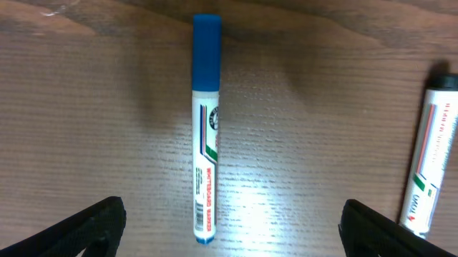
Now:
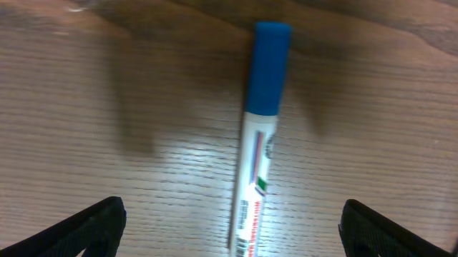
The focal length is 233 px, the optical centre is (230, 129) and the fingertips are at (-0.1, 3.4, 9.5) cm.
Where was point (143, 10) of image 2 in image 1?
[103, 11]
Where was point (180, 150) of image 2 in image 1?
[143, 128]
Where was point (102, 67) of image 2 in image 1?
[73, 60]
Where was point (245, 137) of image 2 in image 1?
[193, 112]
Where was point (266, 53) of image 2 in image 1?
[201, 40]
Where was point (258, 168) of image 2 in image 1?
[205, 139]
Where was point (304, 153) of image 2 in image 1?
[250, 126]
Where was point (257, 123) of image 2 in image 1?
[202, 99]
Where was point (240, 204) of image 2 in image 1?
[195, 171]
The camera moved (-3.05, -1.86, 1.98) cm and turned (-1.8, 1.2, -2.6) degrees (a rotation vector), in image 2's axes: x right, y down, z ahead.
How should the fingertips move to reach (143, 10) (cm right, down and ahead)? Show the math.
Same point in image 1: (103, 11)
Lens distortion: small
With the camera's turn undone = (103, 11) rotated by (1.8, -1.2, 2.6) degrees = (100, -6)
Disparity in x = 100 − 143 = -43 px
Pixels from centre = 100 − 230 = -130 px
Depth = (focal length × move right − pixels from centre × move ahead) / disparity = (233 × (-3.05) − (-130) × 1.98) / (-43) = (-710.65 − (-257.4)) / (-43) = -453.25 / (-43) = 10.5 cm
Right of the camera = (x − centre x) × depth / focal length = (143 − 230) × 10.5 / 233 = -3.9 cm
Down from the camera = (y − centre y) × depth / focal length = (10 − 129) × 10.5 / 233 = -5.4 cm
Offset = (right, down, depth) − fingertips = (-3.9, -5.4, 10.5) − (-0.1, 3.4, 9.5) = (-3.8, -8.8, 1.0) cm
Between the fingers? no
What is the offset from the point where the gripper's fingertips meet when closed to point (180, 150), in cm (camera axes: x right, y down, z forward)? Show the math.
Same point in image 1: (143, 128)
Lens distortion: small
With the camera's turn undone = (143, 128) rotated by (1.8, -1.2, 2.6) degrees = (138, 117)
Disparity in x = 138 − 180 = -42 px
Pixels from centre = 138 − 230 = -92 px
Depth = (focal length × move right − pixels from centre × move ahead) / disparity = (233 × (-3.05) − (-92) × 1.98) / (-42) = (-710.65 − (-182.16)) / (-42) = -528.49 / (-42) = 12.6 cm
Right of the camera = (x − centre x) × depth / focal length = (180 − 230) × 12.6 / 233 = -2.7 cm
Down from the camera = (y − centre y) × depth / focal length = (150 − 129) × 12.6 / 233 = 1.1 cm
Offset = (right, down, depth) − fingertips = (-2.7, 1.1, 12.6) − (-0.1, 3.4, 9.5) = (-2.6, -2.3, 3.1) cm
Between the fingers? no
